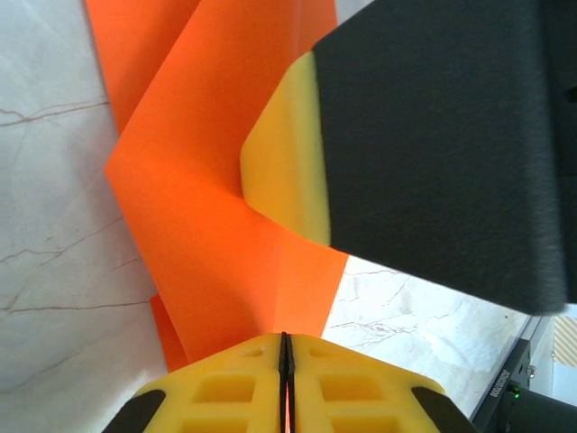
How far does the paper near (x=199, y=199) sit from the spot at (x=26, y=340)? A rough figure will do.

Around 5 cm

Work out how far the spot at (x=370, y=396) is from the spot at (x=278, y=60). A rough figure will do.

Around 10 cm

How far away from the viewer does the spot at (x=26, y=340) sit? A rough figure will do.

Around 8 cm

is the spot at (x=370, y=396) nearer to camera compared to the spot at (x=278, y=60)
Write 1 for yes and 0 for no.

1

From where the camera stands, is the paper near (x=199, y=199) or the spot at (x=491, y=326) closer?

The paper near (x=199, y=199)

